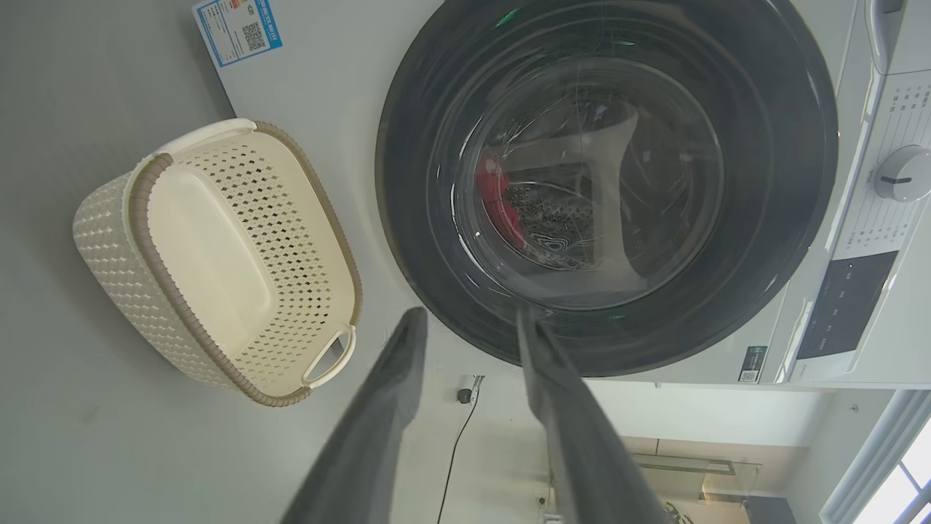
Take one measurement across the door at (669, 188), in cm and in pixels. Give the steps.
Physical size ≈ 43.0 cm
Endpoints: (376, 188), (831, 188)
Size in the image = 831 - 376 = 455 px
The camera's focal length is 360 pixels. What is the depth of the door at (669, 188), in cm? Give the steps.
Depth = focal length · physical size / size in the image = 360 · 43.0 / 455 = 34.0 cm
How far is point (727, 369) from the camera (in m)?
0.436
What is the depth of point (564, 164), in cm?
40.0
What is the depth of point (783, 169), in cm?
31.4
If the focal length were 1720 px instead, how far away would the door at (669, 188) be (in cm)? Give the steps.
Depth = focal length · physical size / size in the image = 1720 · 43.0 / 455 = 162.5 cm
